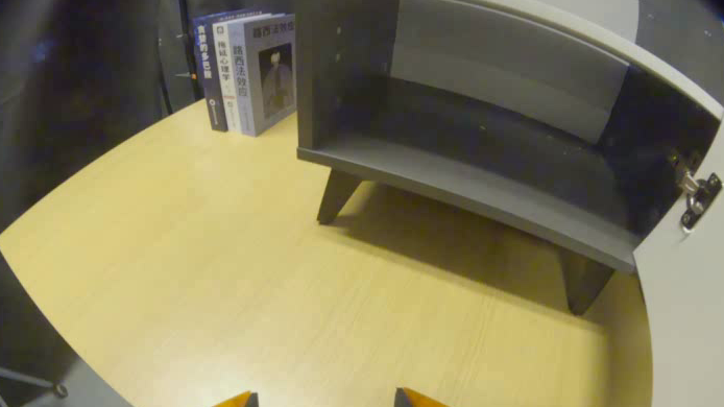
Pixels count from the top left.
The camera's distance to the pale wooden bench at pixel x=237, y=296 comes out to 0.301 metres.
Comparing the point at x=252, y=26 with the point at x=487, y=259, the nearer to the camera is the point at x=487, y=259.
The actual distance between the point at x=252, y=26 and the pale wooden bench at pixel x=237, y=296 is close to 0.428 metres.
